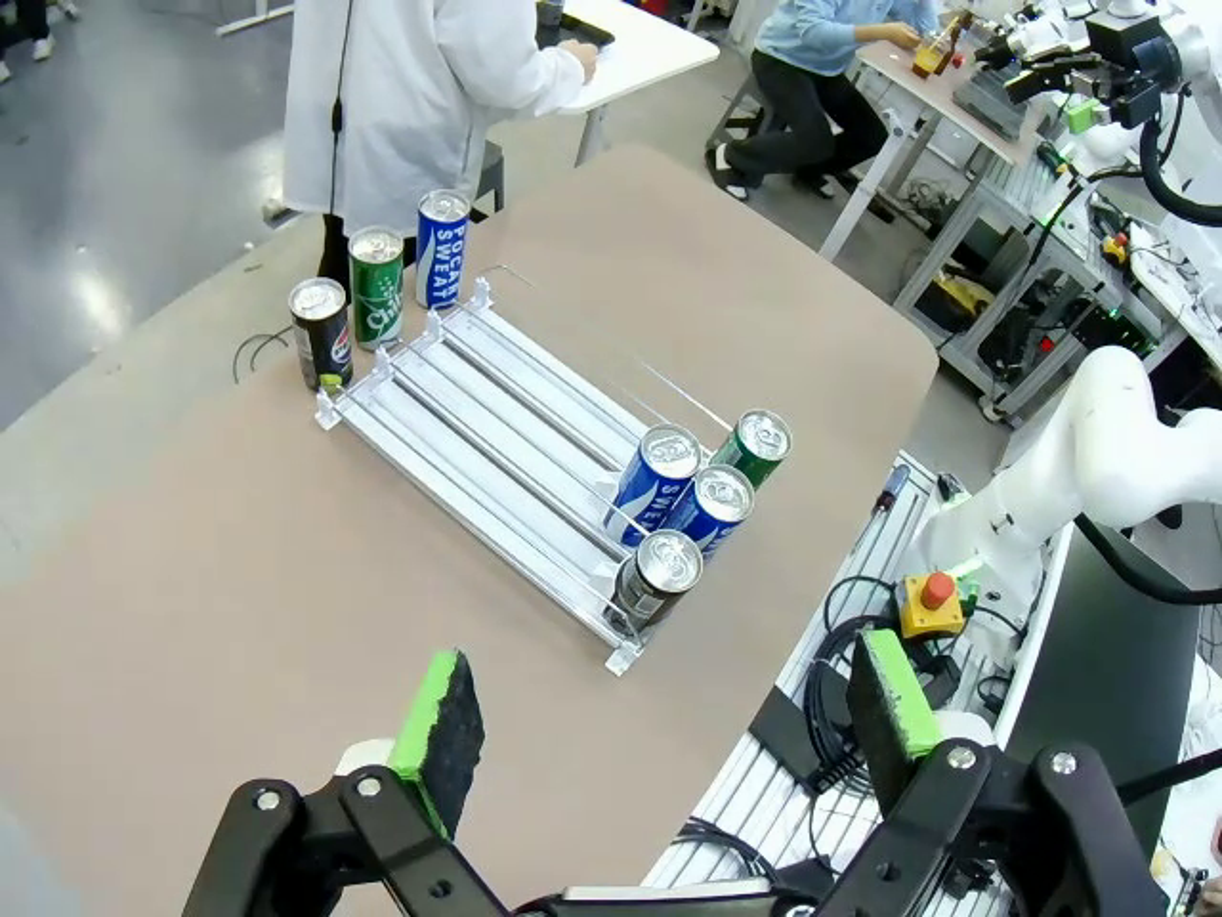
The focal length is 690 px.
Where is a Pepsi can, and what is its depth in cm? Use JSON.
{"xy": [663, 463], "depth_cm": 54.3}
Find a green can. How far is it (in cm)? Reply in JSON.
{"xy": [375, 249], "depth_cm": 60.0}
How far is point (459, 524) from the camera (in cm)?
62.4
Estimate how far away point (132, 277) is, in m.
1.719
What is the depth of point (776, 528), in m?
0.712
